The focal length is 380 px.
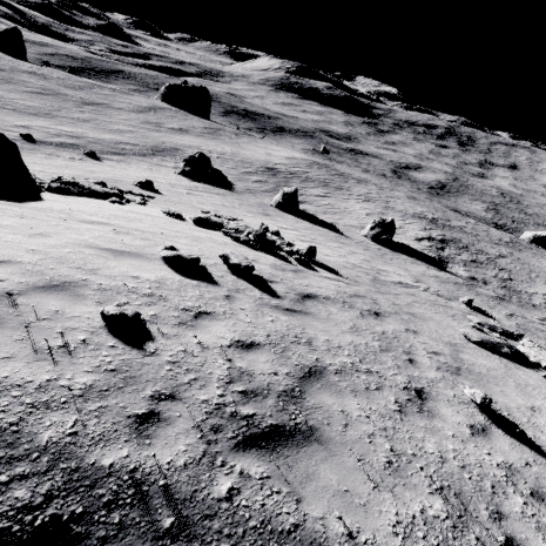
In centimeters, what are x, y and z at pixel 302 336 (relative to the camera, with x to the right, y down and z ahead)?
(56, 122, 708)

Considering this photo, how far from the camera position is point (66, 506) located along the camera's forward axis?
2.81 m

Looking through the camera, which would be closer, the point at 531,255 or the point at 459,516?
the point at 459,516

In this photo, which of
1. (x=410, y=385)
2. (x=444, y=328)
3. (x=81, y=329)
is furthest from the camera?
(x=444, y=328)

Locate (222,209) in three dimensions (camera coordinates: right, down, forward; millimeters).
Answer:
(-3477, -4341, 26349)

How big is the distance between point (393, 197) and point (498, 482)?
178 ft

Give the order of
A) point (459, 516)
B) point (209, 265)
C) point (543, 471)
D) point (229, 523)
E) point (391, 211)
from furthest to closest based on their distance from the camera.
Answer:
point (391, 211)
point (209, 265)
point (543, 471)
point (459, 516)
point (229, 523)

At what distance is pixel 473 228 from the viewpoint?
5163cm

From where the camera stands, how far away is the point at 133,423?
3645mm

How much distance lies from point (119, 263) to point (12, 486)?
5.20 m

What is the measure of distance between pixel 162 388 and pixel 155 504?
4.69 feet

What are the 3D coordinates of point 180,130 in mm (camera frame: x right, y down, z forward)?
(-14992, -22905, 62518)

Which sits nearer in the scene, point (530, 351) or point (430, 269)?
point (530, 351)

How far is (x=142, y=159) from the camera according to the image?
41.6m

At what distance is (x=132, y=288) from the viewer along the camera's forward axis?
21.7ft

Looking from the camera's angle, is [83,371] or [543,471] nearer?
[83,371]

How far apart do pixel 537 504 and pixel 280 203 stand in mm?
30391

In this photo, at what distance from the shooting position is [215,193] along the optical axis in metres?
33.9

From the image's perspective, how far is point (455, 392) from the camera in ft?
23.3

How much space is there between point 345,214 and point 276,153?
2980 cm

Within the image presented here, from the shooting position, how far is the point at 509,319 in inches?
817

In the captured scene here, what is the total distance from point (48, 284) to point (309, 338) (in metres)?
4.43

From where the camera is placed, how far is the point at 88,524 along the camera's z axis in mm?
2758
